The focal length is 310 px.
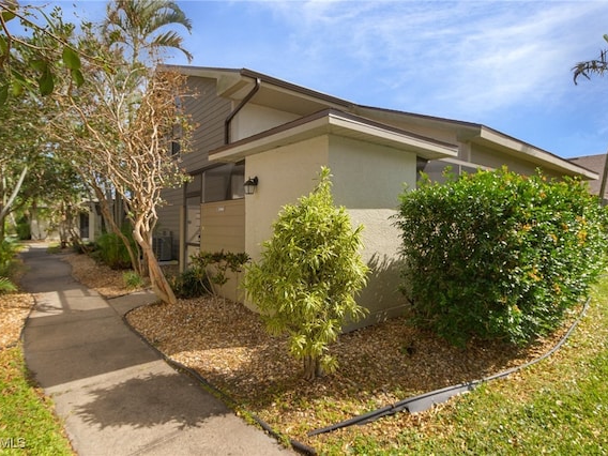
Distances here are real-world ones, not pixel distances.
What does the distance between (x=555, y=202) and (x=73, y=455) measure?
6224 millimetres

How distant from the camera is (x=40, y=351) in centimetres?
457

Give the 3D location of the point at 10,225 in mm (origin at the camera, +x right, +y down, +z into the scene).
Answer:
(-22597, -207, 23289)

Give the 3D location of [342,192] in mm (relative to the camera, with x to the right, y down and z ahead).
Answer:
(586, -559, 4884)

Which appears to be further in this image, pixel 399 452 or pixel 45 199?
pixel 45 199

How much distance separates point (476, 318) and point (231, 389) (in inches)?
124

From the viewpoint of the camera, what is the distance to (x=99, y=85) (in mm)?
6393

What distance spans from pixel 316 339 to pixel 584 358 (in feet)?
12.8

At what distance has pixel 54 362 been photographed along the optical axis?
13.9 ft

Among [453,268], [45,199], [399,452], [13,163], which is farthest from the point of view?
[45,199]

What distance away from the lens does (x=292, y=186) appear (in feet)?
17.3

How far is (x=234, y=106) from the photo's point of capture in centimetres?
847

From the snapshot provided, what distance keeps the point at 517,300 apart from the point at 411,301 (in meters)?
1.38

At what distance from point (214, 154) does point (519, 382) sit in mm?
6171

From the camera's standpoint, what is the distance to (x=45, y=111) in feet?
21.6

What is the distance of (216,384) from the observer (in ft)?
12.1

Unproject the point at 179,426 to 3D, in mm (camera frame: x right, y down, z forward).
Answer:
(-1206, 1916, 2977)

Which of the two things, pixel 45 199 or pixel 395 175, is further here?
pixel 45 199

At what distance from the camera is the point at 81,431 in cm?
288

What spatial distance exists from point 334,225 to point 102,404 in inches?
125

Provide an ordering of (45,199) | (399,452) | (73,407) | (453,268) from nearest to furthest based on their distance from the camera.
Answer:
1. (399,452)
2. (73,407)
3. (453,268)
4. (45,199)

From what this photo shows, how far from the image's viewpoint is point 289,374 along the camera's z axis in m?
3.85

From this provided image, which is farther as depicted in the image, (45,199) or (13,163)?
(45,199)
